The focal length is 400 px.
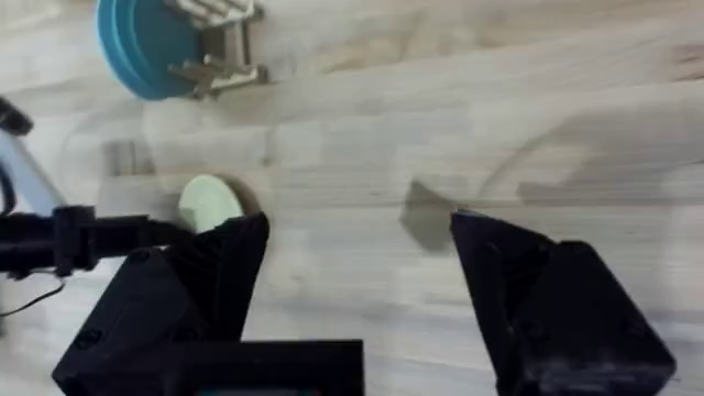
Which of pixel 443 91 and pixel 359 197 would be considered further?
pixel 359 197

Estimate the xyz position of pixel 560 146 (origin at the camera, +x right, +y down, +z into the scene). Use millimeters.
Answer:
(166, -37, 328)

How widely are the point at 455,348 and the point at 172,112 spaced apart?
412mm

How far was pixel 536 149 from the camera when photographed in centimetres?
33.5

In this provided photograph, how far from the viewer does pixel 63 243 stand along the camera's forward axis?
37.6 centimetres

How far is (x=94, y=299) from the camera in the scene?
1.842ft

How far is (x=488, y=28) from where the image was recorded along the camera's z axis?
34.6 centimetres

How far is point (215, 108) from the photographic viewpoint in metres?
0.462

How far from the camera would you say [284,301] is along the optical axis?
1.436 ft

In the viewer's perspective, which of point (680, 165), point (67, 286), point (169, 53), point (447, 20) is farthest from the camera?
point (67, 286)

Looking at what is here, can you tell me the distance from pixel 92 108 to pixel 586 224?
1.963 feet

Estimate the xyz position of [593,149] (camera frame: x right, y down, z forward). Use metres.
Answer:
(0.188, -0.034, 0.319)

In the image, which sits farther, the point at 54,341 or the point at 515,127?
the point at 54,341

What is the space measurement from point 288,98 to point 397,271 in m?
0.210

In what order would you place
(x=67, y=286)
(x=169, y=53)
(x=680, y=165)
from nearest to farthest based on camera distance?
(x=680, y=165)
(x=169, y=53)
(x=67, y=286)

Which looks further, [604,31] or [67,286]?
[67,286]

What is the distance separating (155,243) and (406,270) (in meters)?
0.266

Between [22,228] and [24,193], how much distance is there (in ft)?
0.953

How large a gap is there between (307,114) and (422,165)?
5.21 inches

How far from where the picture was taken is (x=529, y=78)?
0.335 metres

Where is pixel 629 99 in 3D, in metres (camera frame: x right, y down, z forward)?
(0.210, -0.071, 0.309)

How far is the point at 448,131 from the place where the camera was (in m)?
0.362

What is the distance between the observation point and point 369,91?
38.9 cm
